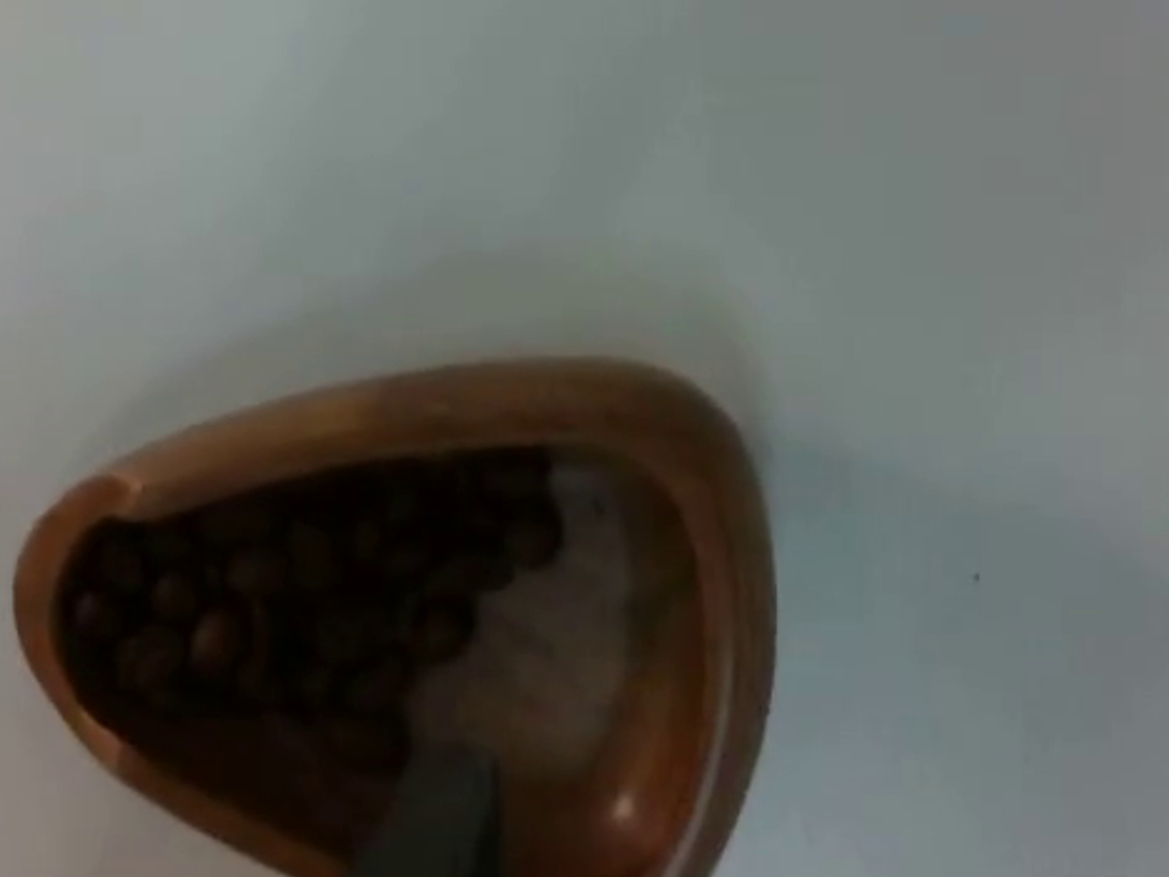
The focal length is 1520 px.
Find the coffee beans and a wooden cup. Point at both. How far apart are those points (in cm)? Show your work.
Coffee beans: pixel (283, 595), depth ≈ 19.3 cm
Wooden cup: pixel (683, 620), depth ≈ 19.3 cm
Difference across the image ≈ 5.1 cm
Depth difference = 19.3 − 19.3 = 0.0 cm
Straight-line distance = √(difference across the image² + depth difference²) = √(5.1² + 0.0²) = 5.1 cm
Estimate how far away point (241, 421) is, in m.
0.18
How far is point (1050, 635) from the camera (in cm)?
19.7
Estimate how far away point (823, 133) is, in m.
0.19
